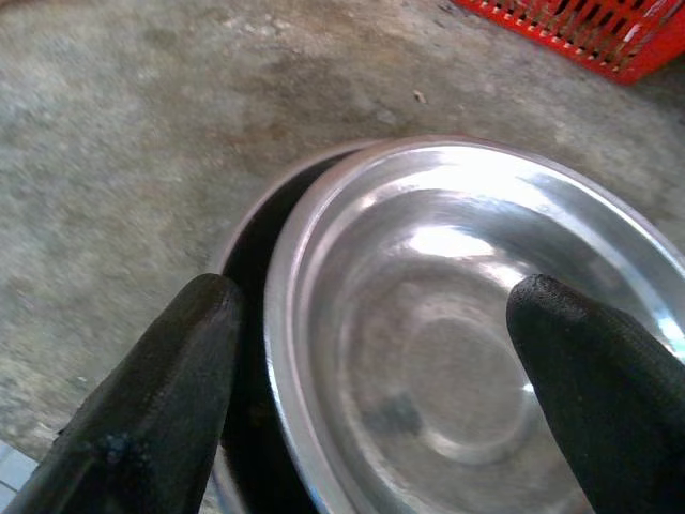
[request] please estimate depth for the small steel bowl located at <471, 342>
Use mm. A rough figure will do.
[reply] 159 millimeters
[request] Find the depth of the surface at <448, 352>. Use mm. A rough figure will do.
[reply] 155 millimeters
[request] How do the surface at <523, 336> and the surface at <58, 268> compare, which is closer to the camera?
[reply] the surface at <523, 336>
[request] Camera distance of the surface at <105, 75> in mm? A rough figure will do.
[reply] 190 millimeters
